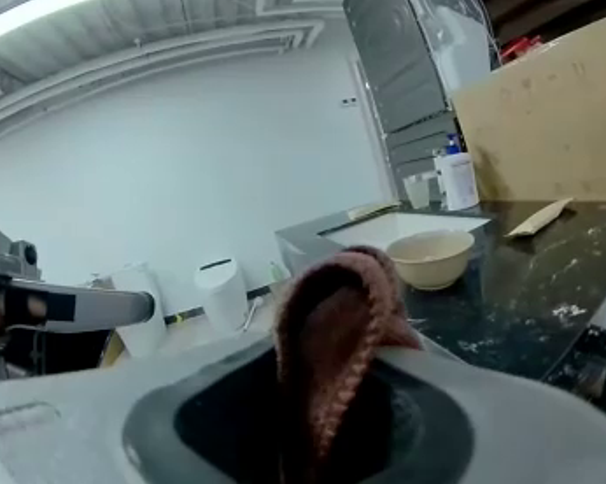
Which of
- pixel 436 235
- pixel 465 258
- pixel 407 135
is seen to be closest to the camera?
pixel 465 258

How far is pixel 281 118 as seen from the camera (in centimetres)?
261.3

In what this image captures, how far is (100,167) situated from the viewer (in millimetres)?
2231

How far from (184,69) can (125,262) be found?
6.946ft

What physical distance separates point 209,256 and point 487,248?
2.58 m

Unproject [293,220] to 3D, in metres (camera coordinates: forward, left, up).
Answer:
(2.796, 0.102, 0.230)

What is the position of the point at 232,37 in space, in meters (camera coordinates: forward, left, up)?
(2.009, 0.674, 1.909)

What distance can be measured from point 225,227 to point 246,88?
1.49m

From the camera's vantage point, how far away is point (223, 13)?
78.65 inches

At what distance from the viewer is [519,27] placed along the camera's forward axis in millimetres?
1364

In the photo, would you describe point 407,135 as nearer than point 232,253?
Yes

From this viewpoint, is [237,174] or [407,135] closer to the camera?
[407,135]

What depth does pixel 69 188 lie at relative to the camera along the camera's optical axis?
7.120ft

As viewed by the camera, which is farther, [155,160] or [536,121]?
[155,160]

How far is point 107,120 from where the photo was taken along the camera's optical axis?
2.17 metres

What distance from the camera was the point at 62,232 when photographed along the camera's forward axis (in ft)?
7.25

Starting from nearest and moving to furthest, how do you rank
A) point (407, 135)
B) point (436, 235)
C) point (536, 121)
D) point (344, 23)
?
point (436, 235) < point (536, 121) < point (407, 135) < point (344, 23)

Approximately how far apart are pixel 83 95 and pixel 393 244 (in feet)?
10.62

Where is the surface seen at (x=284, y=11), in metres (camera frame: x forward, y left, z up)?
(1.857, 0.160, 2.064)

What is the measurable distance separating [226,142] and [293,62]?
120.8cm

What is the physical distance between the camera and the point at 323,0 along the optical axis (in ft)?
6.04

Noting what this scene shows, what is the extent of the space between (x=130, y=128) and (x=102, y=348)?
113.78 inches

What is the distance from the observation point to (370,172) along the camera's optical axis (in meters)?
2.95
